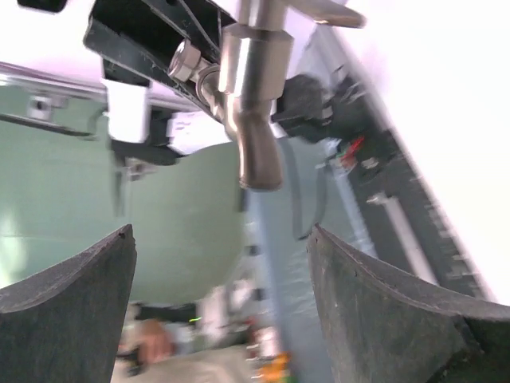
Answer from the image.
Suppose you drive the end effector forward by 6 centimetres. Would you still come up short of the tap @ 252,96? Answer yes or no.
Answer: No.
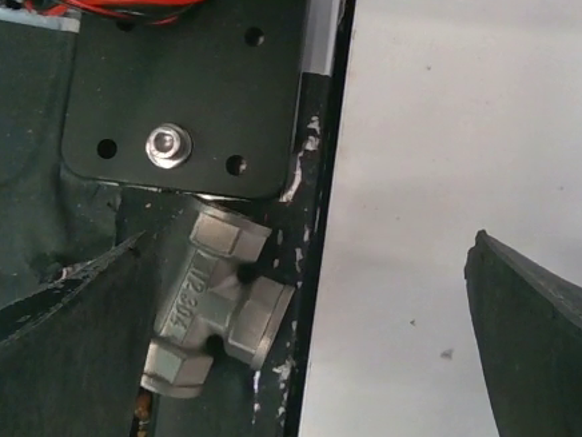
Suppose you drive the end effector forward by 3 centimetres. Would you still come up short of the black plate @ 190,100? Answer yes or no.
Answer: Yes.
